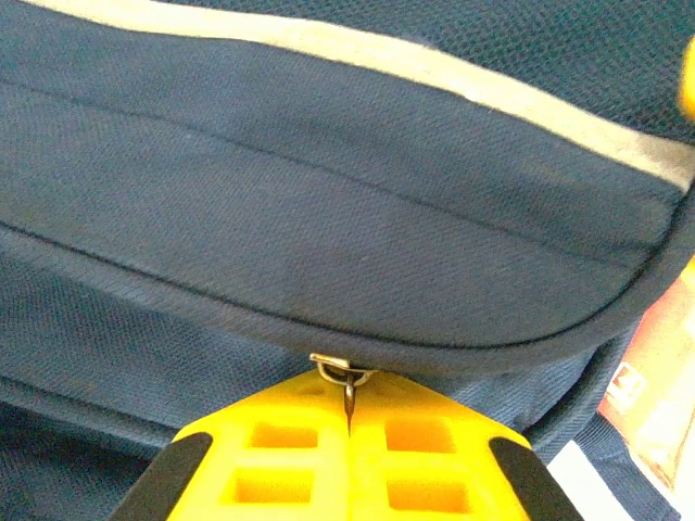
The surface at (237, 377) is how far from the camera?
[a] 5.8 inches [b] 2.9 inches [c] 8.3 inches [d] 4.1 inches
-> d
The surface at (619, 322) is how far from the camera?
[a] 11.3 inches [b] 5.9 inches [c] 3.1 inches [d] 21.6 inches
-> c
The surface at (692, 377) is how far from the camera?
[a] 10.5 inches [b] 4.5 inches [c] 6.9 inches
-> a
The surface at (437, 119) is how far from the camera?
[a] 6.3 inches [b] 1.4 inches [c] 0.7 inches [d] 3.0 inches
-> d
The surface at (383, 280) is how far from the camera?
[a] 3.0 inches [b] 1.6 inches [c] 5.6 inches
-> a
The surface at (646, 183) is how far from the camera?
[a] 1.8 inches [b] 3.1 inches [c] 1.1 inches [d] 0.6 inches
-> b
